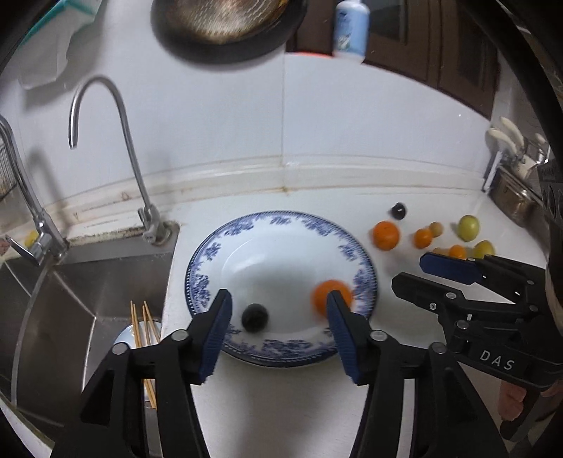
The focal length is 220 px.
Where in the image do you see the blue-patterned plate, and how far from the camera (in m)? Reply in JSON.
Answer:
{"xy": [281, 226], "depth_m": 0.303}

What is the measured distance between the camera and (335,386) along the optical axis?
154 mm

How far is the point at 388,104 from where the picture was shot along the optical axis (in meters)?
0.311

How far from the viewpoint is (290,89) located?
282mm

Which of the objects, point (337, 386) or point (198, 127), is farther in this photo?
point (198, 127)

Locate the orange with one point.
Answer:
(323, 294)

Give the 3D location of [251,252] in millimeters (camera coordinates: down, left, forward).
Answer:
(17, 35, 270)

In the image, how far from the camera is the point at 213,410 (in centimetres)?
13.5

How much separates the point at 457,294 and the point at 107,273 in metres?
0.445

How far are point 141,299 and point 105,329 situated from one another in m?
0.174

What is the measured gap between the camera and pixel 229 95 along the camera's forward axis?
0.896 ft

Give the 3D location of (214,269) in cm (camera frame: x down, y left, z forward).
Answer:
(3.5, 7.6, 24.5)

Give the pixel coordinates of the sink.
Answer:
(88,282)

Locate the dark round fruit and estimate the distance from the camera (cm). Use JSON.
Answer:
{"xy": [255, 317], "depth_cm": 18.8}

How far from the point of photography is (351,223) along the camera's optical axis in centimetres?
32.5

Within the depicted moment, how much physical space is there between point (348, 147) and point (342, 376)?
0.369 m

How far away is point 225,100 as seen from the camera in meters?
0.276

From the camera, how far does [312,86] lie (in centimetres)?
28.2

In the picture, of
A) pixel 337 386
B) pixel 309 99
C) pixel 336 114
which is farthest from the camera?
pixel 336 114

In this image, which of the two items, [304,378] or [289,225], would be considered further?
[289,225]

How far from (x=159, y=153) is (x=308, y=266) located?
1.001 ft
